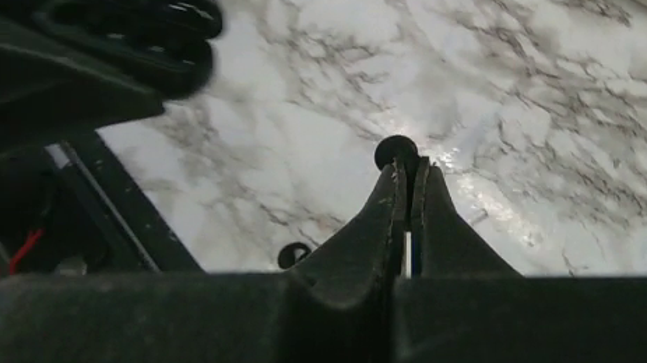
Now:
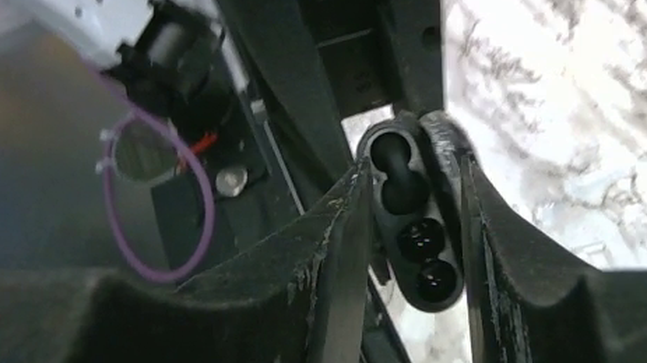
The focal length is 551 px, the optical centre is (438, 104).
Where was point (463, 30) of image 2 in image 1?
[287, 23]
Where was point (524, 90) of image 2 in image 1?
[364, 67]
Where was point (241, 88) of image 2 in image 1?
[63, 164]
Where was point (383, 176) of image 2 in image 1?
moved
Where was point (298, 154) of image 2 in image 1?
moved
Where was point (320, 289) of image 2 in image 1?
on the gripper
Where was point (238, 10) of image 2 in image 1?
moved
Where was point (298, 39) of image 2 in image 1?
moved
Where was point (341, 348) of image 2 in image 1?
on the gripper
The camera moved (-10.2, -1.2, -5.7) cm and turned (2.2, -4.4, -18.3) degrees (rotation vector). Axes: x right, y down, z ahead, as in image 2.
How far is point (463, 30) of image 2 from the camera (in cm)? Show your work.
In image 1: (287, 23)
Lens distortion: small
Corrected for the turn = (287, 23) rotated by (-2.2, 4.4, 18.3) degrees = (361, 10)
Shift in x = 361 - 463 = -102 px
Pixels from centre = 361 - 438 = -77 px
Depth = (focal length * move right - pixels from centre * move ahead) / shift = (551 * (-10.2) - (-77) * (-5.7)) / (-102) = (-5620.2 - 438.9) / (-102) = -6059.1 / (-102) = 59.4 cm
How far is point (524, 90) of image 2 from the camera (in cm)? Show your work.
In image 1: (364, 67)
Lens distortion: small
Corrected for the turn = (364, 67) rotated by (-2.2, 4.4, 18.3) degrees = (418, 74)
Shift in x = 418 - 524 = -106 px
Pixels from centre = 418 - 438 = -20 px
Depth = (focal length * move right - pixels from centre * move ahead) / shift = (551 * (-10.2) - (-20) * (-5.7)) / (-106) = (-5620.2 - 114) / (-106) = -5734.2 / (-106) = 54.1 cm
